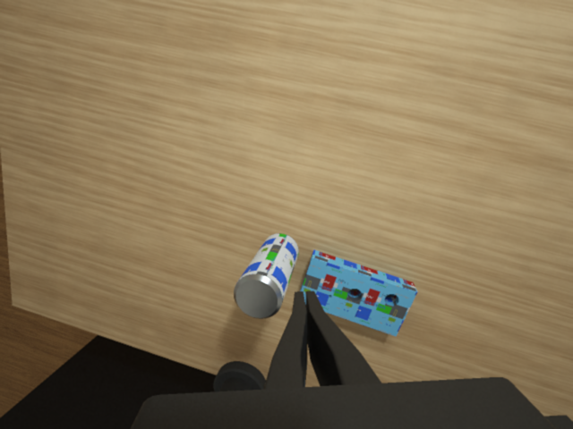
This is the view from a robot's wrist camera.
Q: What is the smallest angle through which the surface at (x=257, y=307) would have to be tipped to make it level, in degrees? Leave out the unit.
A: 0
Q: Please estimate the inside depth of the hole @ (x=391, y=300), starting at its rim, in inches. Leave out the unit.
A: 0.9
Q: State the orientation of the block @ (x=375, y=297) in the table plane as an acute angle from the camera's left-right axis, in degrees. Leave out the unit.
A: 16
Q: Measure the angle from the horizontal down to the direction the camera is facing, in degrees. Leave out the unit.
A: 71
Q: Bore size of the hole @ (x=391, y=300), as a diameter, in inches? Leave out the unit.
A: 0.7
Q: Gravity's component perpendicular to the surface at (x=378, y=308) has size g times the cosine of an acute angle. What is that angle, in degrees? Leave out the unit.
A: 0
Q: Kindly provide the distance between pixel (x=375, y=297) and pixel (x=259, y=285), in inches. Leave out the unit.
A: 7.1
